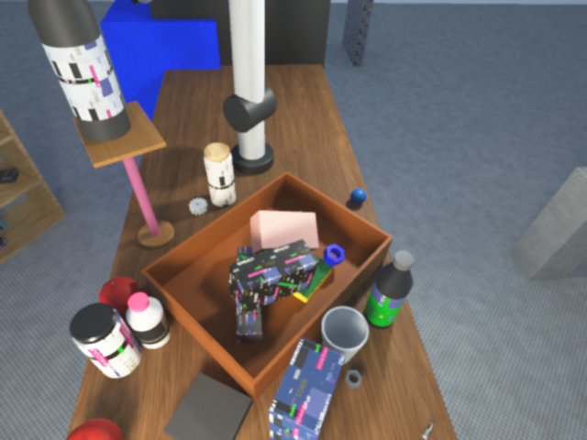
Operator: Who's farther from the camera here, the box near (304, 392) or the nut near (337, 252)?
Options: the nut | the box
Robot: the nut
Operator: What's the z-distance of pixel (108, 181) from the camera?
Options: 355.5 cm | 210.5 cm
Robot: 210.5 cm
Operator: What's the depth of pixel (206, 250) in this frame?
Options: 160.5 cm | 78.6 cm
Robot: 78.6 cm
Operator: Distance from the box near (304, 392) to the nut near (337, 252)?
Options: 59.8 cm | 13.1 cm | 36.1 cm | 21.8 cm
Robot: 36.1 cm
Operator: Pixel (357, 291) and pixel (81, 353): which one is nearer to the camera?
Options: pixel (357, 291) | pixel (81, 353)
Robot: pixel (357, 291)
